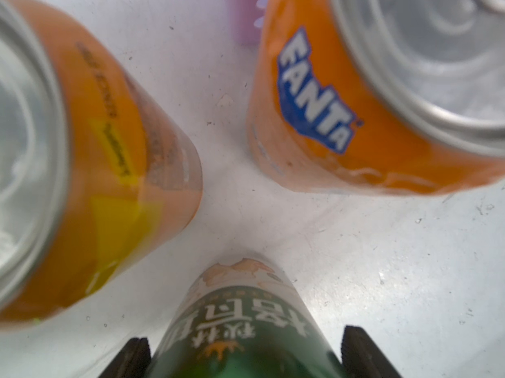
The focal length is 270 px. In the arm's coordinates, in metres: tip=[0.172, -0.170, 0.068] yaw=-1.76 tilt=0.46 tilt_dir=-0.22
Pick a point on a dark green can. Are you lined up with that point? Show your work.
Dark green can: at (243, 310)
Where the gripper would land: (226, 288)
Error right in the picture ≈ 0.003 m
Error up in the picture ≈ 0.019 m, after correcting for the viewing angle (in raw pixels, the point is below the landing spot)
Picture right, in the arm's axes = (cos(yaw), sin(yaw)) = (cos(-1.76), sin(-1.76)) = (-0.188, -0.982)
Picture up, in the arm's axes = (-sin(yaw), cos(yaw)) = (0.982, -0.188)
Move = error right * picture right + error up * picture up = 0.003 * (-0.188, -0.982) + 0.019 * (0.982, -0.188) = (0.018, -0.007) m
Target = tip + move = (0.172, -0.170) + (0.018, -0.007) = (0.190, -0.177) m
Length of the move = sqrt(0.018^2 + (-0.007)^2) = 0.019 m
Lined up (within 0.02 m)? 0.019 < 0.02, so yes
